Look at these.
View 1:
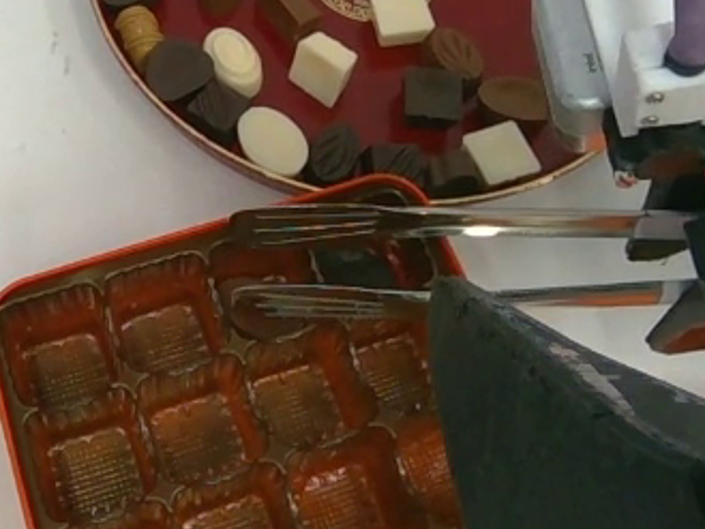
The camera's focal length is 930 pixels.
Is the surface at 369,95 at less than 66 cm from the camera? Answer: Yes.
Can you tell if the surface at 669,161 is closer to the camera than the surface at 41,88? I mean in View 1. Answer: Yes.
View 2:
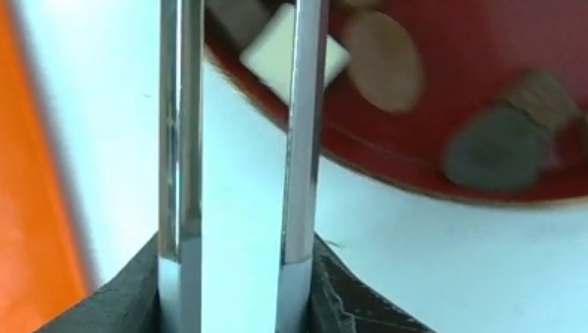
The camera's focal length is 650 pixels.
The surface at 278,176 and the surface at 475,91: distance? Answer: 8.2 cm.
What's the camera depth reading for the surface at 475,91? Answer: 25.3 cm.
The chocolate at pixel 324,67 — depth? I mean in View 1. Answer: 43.6 cm.
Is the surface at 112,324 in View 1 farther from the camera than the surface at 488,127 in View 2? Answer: Yes.
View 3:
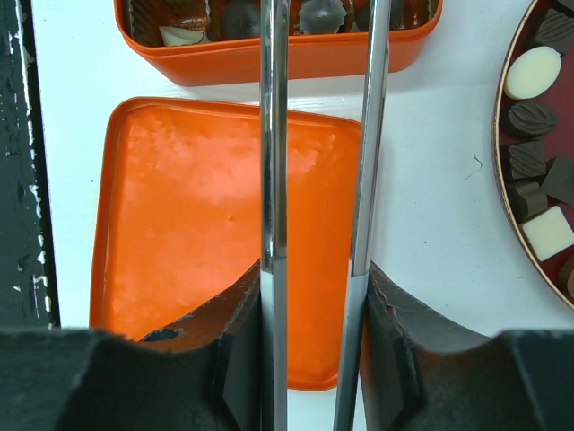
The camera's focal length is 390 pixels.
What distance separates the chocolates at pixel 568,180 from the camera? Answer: 23.3 cm.
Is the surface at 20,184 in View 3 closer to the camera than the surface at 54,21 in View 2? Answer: No.
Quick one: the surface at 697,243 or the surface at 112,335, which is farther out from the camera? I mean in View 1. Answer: The surface at 112,335.
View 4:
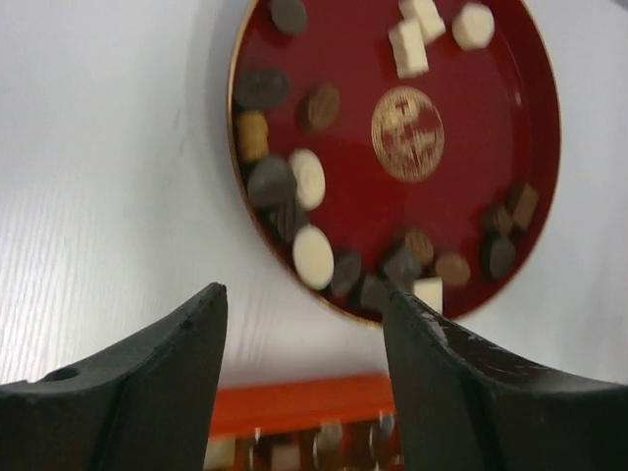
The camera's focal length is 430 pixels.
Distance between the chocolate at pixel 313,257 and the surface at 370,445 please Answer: 13.6 cm.
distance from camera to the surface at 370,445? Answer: 29.0 cm.
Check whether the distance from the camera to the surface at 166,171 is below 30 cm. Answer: Yes.
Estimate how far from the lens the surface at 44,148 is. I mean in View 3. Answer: 29.1 cm.
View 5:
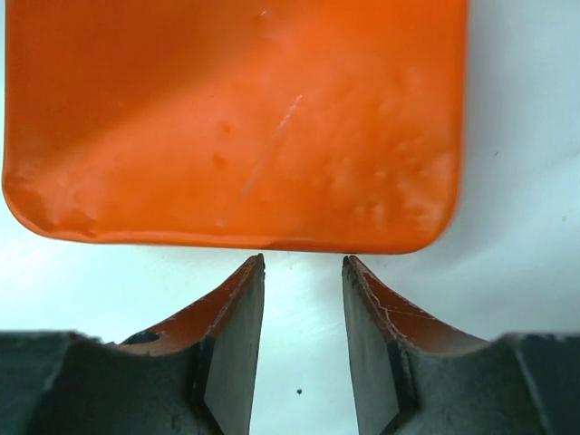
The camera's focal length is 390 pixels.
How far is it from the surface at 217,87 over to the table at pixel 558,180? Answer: 16.3 cm.
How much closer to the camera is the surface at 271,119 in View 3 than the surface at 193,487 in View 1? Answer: 27.2 cm.
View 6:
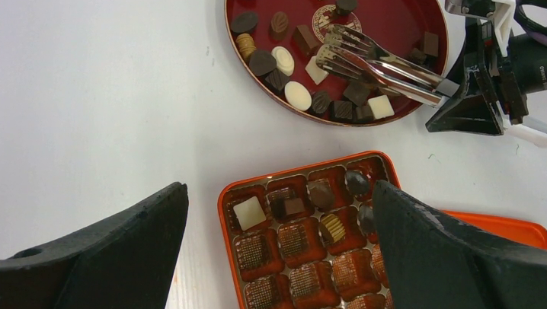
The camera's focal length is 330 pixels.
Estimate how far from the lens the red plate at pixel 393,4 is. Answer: 46.5 cm.
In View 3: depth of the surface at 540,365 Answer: 3.1 cm.
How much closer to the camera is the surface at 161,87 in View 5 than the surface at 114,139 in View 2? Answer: 8.6 cm.
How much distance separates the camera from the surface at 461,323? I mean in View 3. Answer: 26.2 cm.
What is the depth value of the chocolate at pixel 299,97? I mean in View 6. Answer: 38.6 cm.
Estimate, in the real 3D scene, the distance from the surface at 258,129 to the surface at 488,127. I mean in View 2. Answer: 8.5 cm.
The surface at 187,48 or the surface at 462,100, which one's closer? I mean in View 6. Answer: The surface at 462,100.
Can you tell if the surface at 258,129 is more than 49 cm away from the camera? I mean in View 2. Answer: No.
